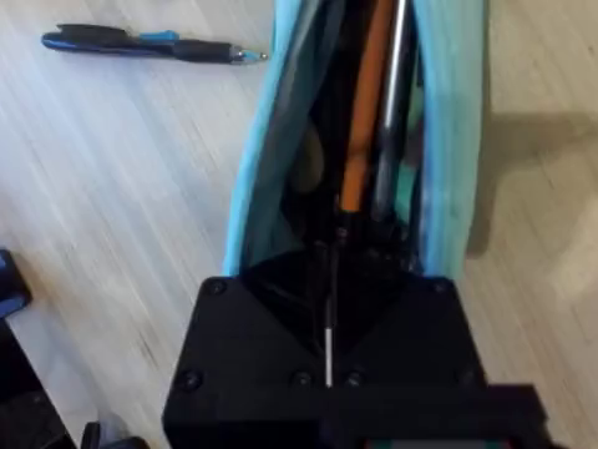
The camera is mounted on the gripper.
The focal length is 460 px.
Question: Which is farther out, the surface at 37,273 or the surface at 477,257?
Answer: the surface at 37,273

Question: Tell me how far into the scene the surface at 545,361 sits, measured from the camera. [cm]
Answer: 23.3 centimeters

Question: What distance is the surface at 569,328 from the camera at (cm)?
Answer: 22.5 centimeters

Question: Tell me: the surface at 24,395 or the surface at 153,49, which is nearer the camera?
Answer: the surface at 153,49

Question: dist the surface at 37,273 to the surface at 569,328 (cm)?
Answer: 34.9 centimeters

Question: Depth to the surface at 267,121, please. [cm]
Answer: 17.3 centimeters

